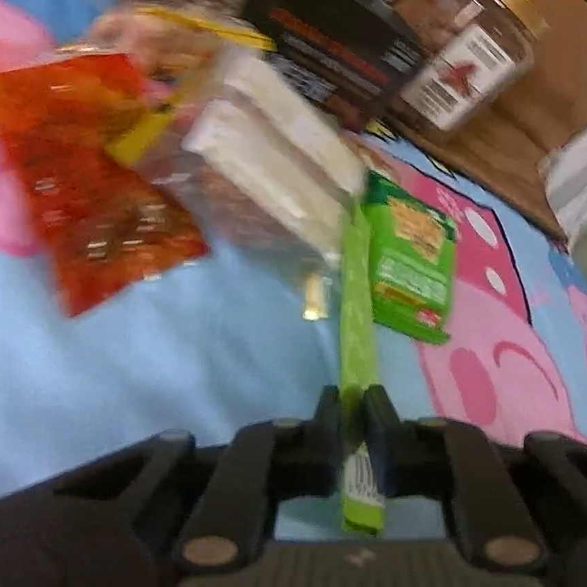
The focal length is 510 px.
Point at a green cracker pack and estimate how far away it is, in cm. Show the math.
Location: (411, 270)
Endpoints: (404, 333), (411, 195)
Apparent size = √((411 - 404)² + (333 - 195)²) = 138 px
Actual size ≈ 6.9 cm
Depth = focal length × actual size / apparent size = 510 × 6.9 / 138 = 25.5 cm
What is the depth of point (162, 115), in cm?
16.4
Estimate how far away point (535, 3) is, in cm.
46.7
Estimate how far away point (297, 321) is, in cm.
20.1
